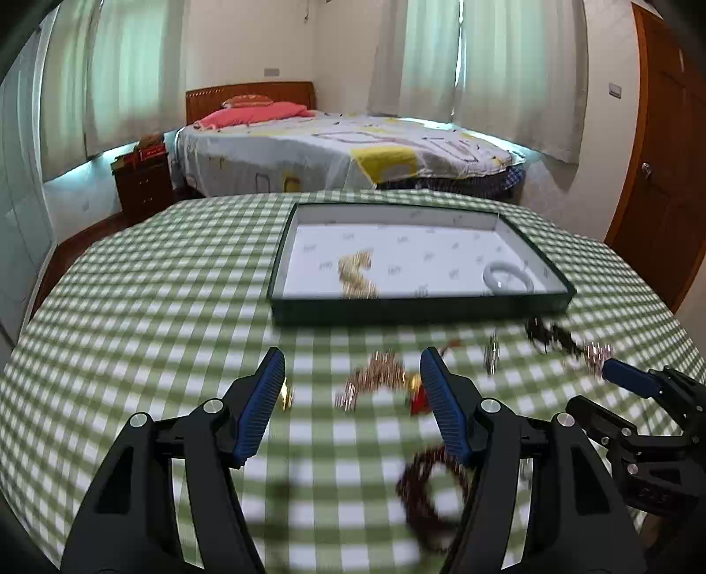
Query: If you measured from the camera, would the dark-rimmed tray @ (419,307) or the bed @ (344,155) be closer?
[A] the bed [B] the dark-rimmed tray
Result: B
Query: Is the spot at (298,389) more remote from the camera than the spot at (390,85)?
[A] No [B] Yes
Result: A
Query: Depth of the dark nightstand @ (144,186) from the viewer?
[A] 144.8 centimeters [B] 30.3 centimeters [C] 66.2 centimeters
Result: A
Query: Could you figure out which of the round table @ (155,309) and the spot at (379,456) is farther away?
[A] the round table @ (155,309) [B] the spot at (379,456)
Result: A
